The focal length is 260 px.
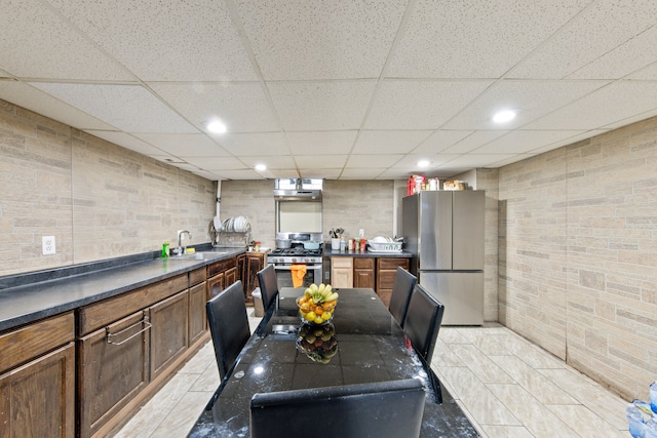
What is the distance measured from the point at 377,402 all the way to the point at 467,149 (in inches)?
110

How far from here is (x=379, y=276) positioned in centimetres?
391

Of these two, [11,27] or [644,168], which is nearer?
[11,27]

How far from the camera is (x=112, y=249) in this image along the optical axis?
98.0 inches

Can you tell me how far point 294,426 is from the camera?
575mm

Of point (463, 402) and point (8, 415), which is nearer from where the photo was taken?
point (8, 415)

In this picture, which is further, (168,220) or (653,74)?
(168,220)

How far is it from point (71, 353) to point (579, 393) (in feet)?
12.0

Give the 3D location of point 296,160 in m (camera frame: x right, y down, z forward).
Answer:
(-0.41, -0.74, 3.25)

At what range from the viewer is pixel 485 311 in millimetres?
3678

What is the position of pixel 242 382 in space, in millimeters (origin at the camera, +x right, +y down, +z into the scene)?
(-341, 650, 1021)

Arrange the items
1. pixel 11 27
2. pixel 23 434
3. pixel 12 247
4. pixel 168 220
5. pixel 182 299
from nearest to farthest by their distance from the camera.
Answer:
pixel 11 27, pixel 23 434, pixel 12 247, pixel 182 299, pixel 168 220

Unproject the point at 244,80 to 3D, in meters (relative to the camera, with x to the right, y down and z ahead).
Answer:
(-0.46, -0.76, 1.41)

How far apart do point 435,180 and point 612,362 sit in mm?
2599

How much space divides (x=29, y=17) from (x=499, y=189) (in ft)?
14.6

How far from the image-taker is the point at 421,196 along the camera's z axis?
3525mm

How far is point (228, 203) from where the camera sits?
15.6 feet

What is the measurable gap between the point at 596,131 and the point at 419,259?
7.09 feet

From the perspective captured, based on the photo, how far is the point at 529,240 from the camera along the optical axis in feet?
10.2

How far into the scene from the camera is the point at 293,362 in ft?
3.79

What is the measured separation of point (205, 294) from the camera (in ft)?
9.57

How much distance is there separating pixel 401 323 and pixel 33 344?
2101 millimetres

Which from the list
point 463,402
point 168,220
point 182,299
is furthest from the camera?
point 168,220
